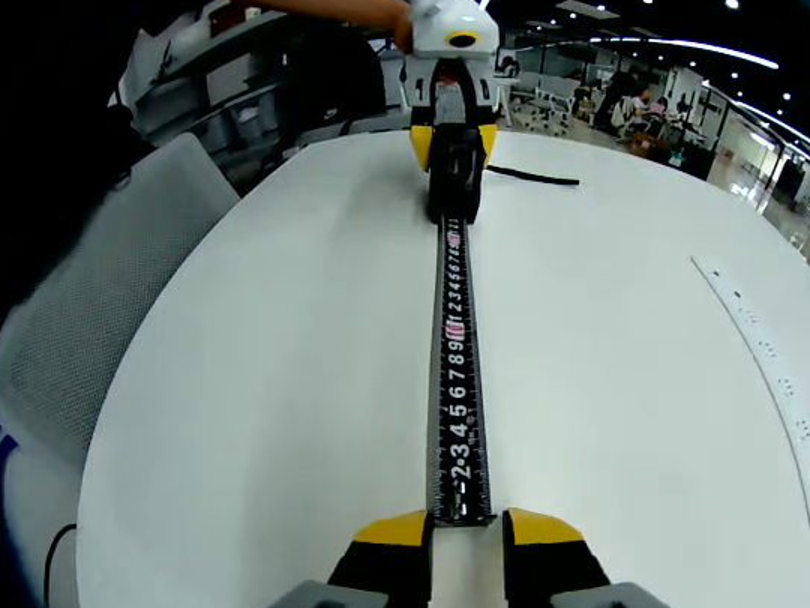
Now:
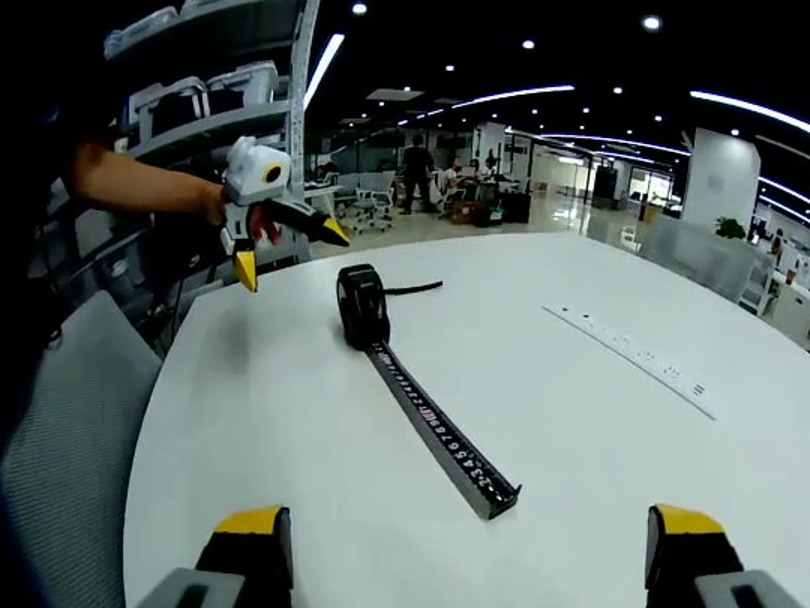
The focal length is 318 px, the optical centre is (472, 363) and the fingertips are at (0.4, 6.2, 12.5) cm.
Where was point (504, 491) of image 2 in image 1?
[476, 503]
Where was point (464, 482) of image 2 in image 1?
[433, 453]
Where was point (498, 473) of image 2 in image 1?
[485, 470]
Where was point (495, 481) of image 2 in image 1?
[475, 480]
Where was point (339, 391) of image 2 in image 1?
[388, 267]
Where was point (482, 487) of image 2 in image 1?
[451, 478]
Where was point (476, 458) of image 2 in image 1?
[474, 427]
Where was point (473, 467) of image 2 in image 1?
[461, 439]
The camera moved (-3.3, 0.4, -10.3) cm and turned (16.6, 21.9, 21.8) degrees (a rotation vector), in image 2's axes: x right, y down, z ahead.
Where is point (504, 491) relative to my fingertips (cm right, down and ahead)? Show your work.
Same point in image 1: (476, 503)
Lens distortion: small
With the camera's turn undone = (476, 503) rotated by (-16.6, -21.9, -21.8) degrees = (427, 651)
Parallax in y = 651 − 491 = 160 px
Pixels from centre = 651 − 363 = 288 px
Depth = (focal length × move down − pixels from centre × move ahead) ÷ parallax = (318 × 0.4 − 288 × (-10.3)) ÷ 160 = (127.2 − (-2966.4)) ÷ 160 = 3093.6 ÷ 160 = 19.3 cm
Right of the camera ≈ 2.1 cm
Down from the camera ≈ 8.4 cm
Offset = (right, down, depth) − fingertips = (2.1, 8.4, 19.3) − (0.4, 6.2, 12.5) = (1.7, 2.2, 6.8) cm
Between the fingers? no
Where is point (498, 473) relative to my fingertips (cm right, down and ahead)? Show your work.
Same point in image 1: (485, 470)
Lens distortion: small
With the camera's turn undone = (485, 470) rotated by (-16.6, -21.9, -21.8) degrees = (422, 602)
Parallax in y = 602 − 473 = 129 px
Pixels from centre = 602 − 363 = 239 px
Depth = (focal length × move down − pixels from centre × move ahead) ÷ parallax = (318 × 0.4 − 239 × (-10.3)) ÷ 129 = (127.2 − (-2461.7)) ÷ 129 = 2588.9 ÷ 129 = 20.1 cm
Right of the camera ≈ 1.8 cm
Down from the camera ≈ 7.3 cm
Offset = (right, down, depth) − fingertips = (1.8, 7.3, 20.1) − (0.4, 6.2, 12.5) = (1.4, 1.1, 7.6) cm
Between the fingers? no
